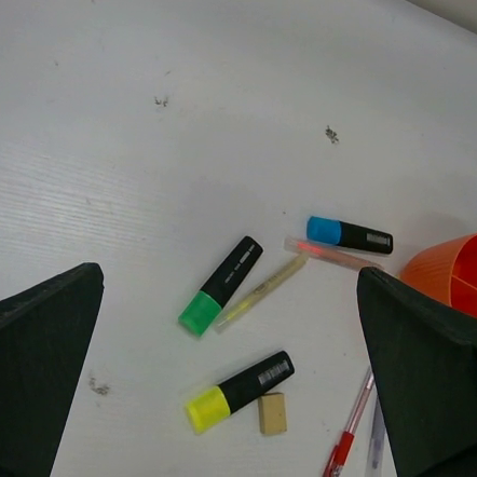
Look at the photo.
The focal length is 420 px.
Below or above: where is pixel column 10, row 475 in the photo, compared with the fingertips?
Pixel column 10, row 475 appears below the fingertips in the photo.
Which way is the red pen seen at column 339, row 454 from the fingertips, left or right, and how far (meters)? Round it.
For the red pen seen at column 339, row 454: 0.10 meters to the right.
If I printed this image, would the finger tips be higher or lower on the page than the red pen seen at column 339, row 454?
In the image, the finger tips appear higher than the red pen seen at column 339, row 454.
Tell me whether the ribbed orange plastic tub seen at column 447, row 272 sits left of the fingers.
no
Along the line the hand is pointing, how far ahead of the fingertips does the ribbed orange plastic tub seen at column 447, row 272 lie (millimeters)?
128 millimeters more.
